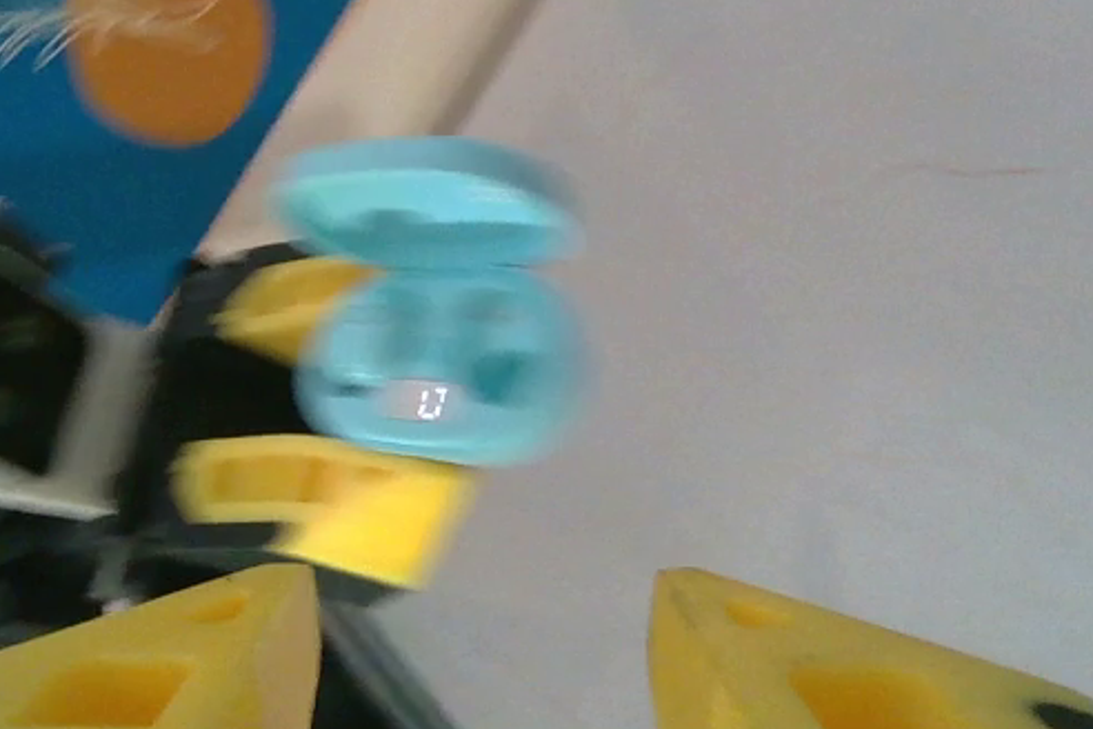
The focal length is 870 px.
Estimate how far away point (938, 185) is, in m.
0.46
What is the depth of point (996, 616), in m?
0.36
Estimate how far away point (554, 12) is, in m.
0.78
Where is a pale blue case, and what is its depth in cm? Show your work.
Position in the image: (447, 361)
Endpoints: (421, 138), (438, 459)
Span in pixels = √((438 − 421)² + (459 − 138)²) = 321 px
True span ≈ 6.0 cm
Distance from the camera = focal length × true span ÷ span in pixels = 870 × 6.0 ÷ 321 = 16.3 cm
